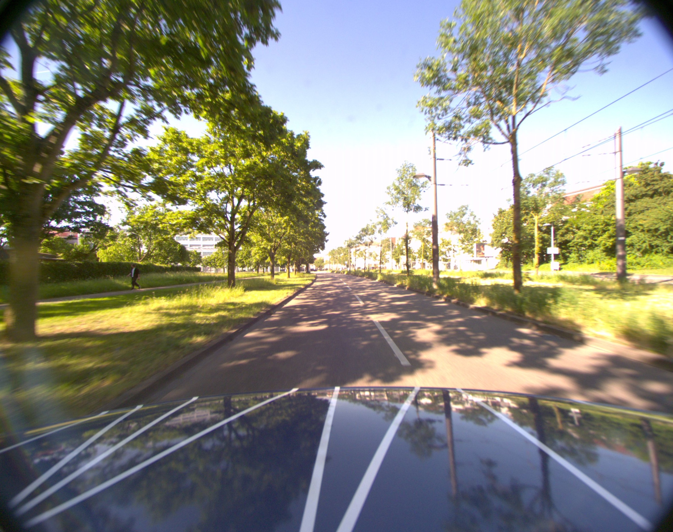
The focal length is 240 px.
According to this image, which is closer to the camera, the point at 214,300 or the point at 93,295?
the point at 214,300

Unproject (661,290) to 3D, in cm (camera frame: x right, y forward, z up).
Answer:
(1392, 1017, -96)

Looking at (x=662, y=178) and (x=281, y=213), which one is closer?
(x=281, y=213)

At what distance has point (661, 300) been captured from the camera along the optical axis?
862cm

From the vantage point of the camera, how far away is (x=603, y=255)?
27.2m

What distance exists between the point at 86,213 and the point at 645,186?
197 ft

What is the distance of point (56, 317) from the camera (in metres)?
7.50

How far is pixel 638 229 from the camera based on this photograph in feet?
82.3

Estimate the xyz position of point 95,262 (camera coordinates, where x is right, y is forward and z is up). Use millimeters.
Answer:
(-25511, 24890, 615)

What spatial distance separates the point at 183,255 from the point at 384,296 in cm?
6462

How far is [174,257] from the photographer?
49.8 metres

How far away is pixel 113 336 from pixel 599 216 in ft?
138

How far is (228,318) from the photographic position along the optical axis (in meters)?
7.35

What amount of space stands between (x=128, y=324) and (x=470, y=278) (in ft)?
79.1

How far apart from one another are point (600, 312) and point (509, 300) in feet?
5.65

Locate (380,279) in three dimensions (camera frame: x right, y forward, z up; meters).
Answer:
(4.22, 23.49, -1.09)

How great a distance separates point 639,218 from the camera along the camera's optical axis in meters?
24.3

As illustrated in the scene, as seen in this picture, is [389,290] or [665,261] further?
[665,261]

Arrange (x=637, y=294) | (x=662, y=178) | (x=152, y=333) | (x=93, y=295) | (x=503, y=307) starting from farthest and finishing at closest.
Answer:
(x=662, y=178) → (x=93, y=295) → (x=637, y=294) → (x=503, y=307) → (x=152, y=333)

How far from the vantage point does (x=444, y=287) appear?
11.6 metres

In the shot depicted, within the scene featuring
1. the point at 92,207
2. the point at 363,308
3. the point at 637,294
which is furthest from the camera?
the point at 92,207

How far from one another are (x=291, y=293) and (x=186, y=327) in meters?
7.25

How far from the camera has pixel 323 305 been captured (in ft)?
32.9
